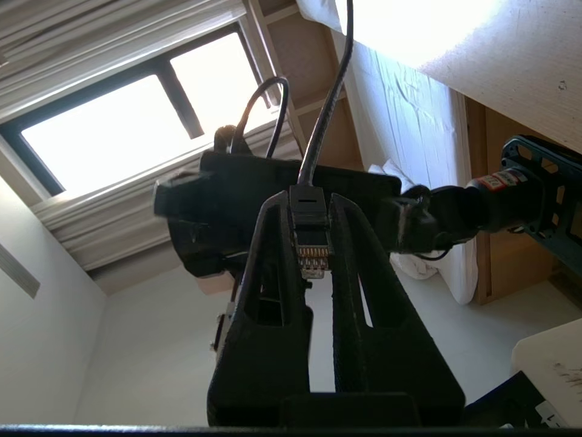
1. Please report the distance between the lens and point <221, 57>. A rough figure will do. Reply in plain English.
Looks like 9 ft.
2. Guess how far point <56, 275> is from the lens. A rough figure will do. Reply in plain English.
Its depth is about 9 ft.
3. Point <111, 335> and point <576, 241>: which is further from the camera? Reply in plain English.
Point <111, 335> sits farther back.
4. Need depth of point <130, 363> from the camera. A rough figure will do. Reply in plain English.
The depth is 9 ft.
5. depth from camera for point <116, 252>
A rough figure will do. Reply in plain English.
I'd estimate 10 ft.
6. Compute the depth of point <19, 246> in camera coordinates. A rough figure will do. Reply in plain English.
Looks like 8 ft.
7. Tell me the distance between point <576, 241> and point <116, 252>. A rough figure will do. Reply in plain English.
Around 10 ft, point to point.
